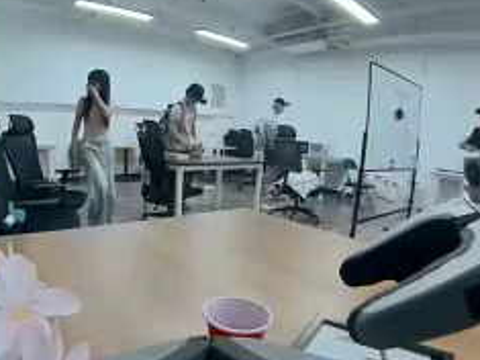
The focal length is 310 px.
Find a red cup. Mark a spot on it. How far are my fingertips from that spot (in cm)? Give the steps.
Where the fingertips would meet: pixel (223, 334), depth ≈ 11.0 cm
Red cup: pixel (237, 320), depth ≈ 35.5 cm
Ahead = object depth - fingertip depth = 35.5 - 11.0 = 24.5 cm
Right of the fingertips ≈ 3.5 cm
Down from the fingertips ≈ 10.1 cm
Distance = sqrt(ahead^2 + right^2 + down^2) = sqrt(24.5^2 + 3.5^2 + 10.1^2) = 26.7 cm
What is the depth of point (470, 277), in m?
0.118
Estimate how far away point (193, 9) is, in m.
5.227
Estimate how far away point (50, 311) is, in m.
0.167
